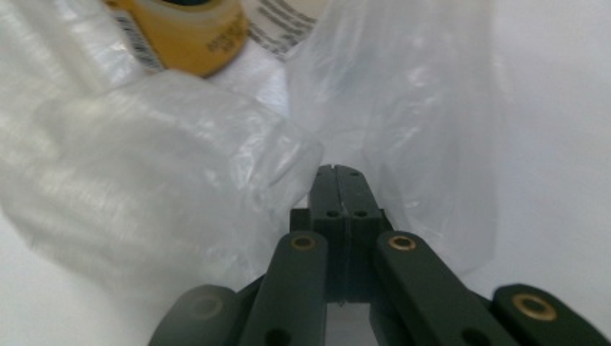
Query: Check whether the distance from the camera to the surface at (348, 195) is below 60 mm. Reply YES or NO.
Result: NO
Query: Compute the depth of the surface at (180, 332) in camera coordinates.
Result: around 49 mm
Query: What depth does the camera see the surface at (369, 232) at?
Result: around 78 mm
